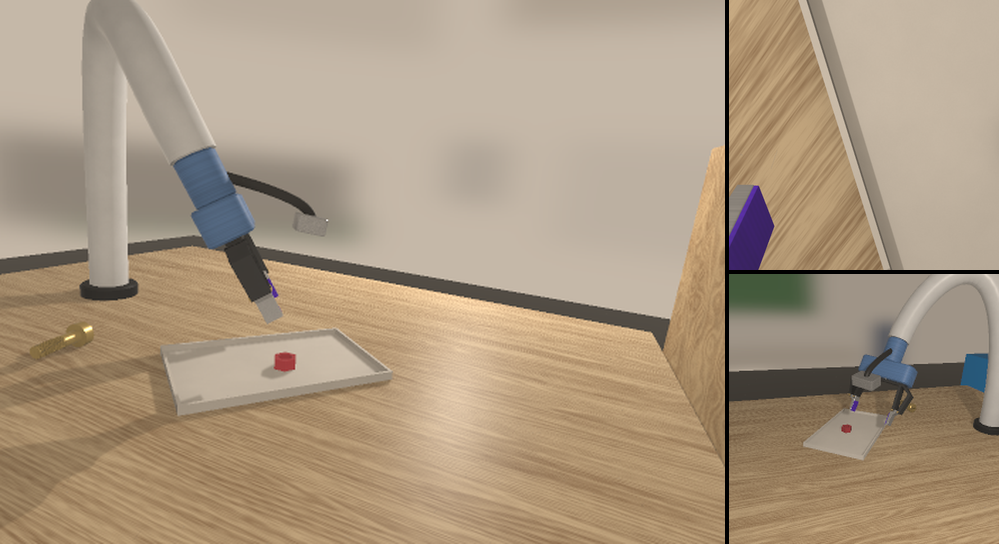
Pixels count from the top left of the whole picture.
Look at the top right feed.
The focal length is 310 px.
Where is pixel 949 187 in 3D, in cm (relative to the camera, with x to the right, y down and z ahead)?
(4.6, 2.8, 16.1)

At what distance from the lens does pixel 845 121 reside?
6.14 inches

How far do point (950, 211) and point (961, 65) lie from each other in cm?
7.8

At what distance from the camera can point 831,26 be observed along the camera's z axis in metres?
0.150

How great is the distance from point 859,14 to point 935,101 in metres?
0.057

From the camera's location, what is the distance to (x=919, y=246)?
167 millimetres

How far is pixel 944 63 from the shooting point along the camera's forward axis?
0.496 feet

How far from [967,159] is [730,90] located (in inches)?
4.97

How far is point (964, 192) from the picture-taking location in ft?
0.530

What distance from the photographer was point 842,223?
169mm

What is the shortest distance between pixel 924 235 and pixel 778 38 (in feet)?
0.418

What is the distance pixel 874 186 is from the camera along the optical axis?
0.533 ft

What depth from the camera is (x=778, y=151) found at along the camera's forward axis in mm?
164

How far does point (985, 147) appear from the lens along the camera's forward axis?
0.157m

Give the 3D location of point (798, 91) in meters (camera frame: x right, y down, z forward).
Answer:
(-0.033, -0.022, 0.159)

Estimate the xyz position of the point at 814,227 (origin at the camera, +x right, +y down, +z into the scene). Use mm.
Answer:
(-27, 50, 170)
